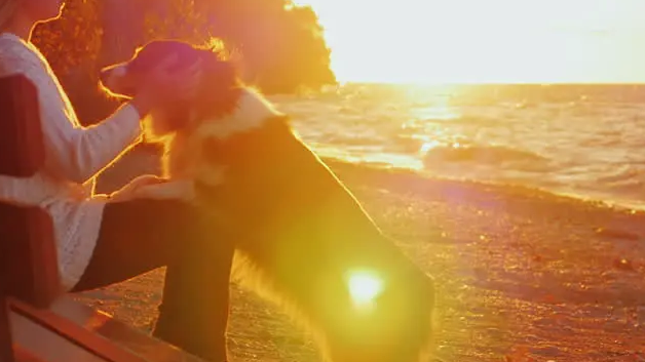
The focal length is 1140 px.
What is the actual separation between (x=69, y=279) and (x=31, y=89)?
107cm

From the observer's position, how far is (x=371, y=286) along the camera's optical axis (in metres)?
3.59

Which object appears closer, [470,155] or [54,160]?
[54,160]

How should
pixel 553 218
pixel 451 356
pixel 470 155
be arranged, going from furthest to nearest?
1. pixel 470 155
2. pixel 553 218
3. pixel 451 356

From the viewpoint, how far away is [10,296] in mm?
2483

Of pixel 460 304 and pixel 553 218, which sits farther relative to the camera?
pixel 553 218

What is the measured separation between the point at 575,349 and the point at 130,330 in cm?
427

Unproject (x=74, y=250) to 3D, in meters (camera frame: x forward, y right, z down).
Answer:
(3.20, -0.69, 0.19)

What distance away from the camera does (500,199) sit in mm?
17287

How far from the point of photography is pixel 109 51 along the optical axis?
1378 cm

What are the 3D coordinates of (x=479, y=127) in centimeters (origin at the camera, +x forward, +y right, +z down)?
(4210, 584, -199)

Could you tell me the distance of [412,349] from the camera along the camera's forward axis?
145 inches

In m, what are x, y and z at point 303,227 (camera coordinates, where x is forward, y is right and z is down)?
(3.55, -0.06, 0.14)

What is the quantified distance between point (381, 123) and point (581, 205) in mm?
27854

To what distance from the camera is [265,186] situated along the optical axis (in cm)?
355

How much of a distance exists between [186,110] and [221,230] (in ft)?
1.53

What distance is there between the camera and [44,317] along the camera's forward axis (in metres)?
2.73

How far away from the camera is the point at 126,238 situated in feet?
10.8

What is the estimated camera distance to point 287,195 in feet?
11.6

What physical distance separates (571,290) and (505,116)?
148 feet

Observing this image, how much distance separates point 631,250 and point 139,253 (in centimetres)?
971

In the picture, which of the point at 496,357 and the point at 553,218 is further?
the point at 553,218

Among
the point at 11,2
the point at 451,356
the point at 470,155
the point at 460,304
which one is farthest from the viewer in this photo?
the point at 470,155
